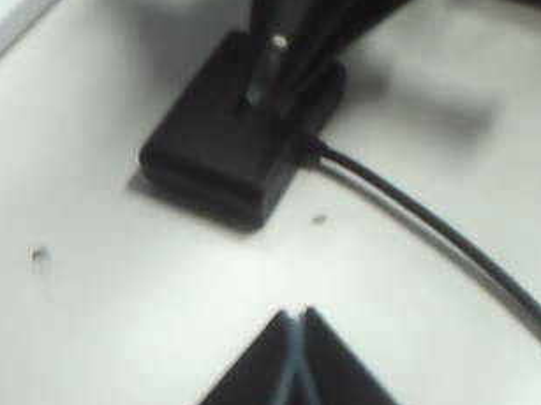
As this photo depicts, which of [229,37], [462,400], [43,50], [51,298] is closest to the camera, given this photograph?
[462,400]

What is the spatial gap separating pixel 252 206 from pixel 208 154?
25mm

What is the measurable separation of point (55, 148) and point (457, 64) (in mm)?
164

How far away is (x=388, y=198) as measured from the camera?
0.934 feet

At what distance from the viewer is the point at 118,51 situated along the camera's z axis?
1.118 feet

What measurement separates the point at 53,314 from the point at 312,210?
0.095m

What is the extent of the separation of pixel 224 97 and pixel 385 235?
7.7cm

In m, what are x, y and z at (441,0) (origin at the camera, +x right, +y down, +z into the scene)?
(0.074, -0.088, 0.340)

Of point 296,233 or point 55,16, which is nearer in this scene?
point 296,233

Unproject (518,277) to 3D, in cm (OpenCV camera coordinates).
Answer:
(8.2, 2.5, 26.4)

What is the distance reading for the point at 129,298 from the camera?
275 mm

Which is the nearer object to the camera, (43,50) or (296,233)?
(296,233)

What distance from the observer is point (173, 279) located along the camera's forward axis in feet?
0.909

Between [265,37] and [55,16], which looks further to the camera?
[55,16]

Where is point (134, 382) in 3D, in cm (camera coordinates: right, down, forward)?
(-4.2, 5.6, 25.9)

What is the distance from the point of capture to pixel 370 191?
0.287 metres

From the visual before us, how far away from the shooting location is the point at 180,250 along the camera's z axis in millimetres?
283

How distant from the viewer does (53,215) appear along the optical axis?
29.7cm

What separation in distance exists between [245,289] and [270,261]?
0.013 meters

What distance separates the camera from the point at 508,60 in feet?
1.049

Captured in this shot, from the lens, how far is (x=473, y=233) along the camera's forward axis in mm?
274

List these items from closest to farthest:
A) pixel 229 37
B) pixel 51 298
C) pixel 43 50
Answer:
pixel 51 298, pixel 229 37, pixel 43 50
